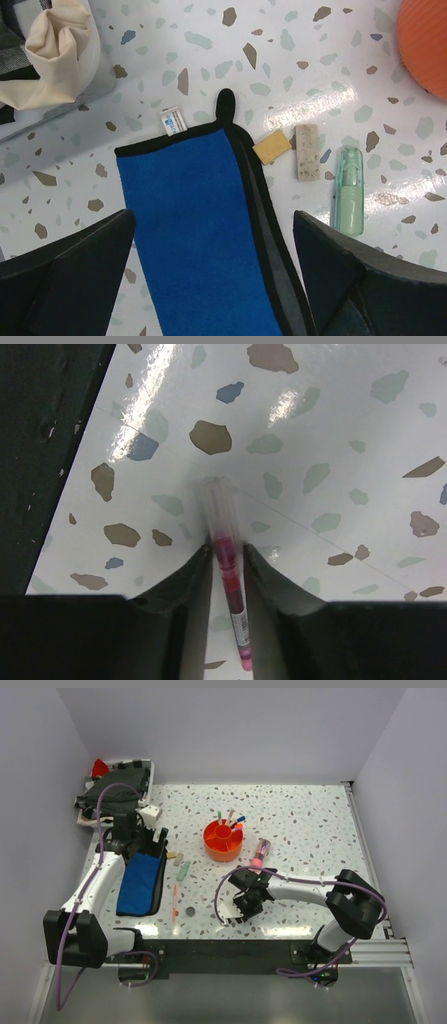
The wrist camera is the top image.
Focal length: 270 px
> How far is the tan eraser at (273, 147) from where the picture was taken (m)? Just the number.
0.26
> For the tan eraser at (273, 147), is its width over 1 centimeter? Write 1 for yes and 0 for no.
1
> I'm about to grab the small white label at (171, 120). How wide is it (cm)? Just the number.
2
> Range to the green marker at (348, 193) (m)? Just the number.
0.26
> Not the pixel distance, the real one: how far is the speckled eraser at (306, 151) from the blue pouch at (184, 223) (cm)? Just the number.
14
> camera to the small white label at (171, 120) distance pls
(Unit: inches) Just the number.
11
